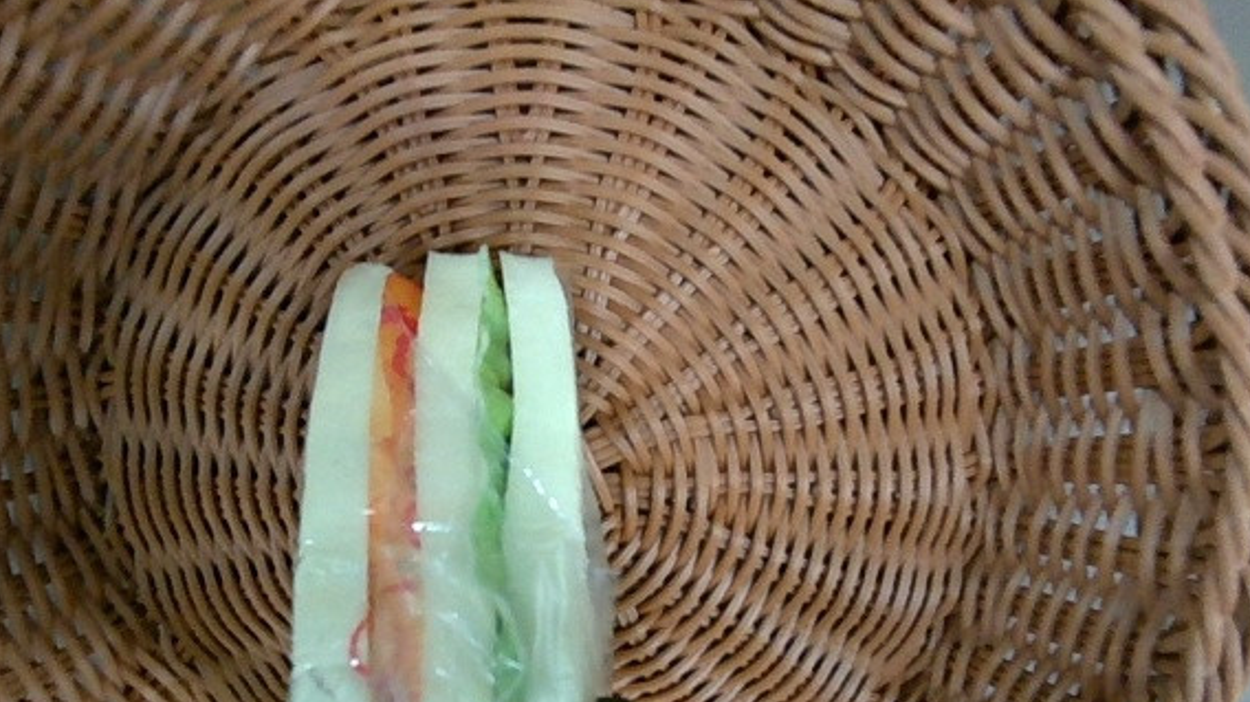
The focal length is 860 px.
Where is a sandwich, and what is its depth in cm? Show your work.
Pixel: (447, 645)
Endpoints: (292, 604), (606, 628)
Apparent size = √((606 - 292)² + (628 - 604)²) = 315 px
Actual size ≈ 5.2 cm
Depth = focal length × actual size / apparent size = 860 × 5.2 / 315 = 14.2 cm
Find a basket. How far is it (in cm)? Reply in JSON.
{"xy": [861, 357], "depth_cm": 19.4}
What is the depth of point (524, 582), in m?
0.142
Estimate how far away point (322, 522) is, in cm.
14.0
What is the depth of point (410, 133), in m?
0.188
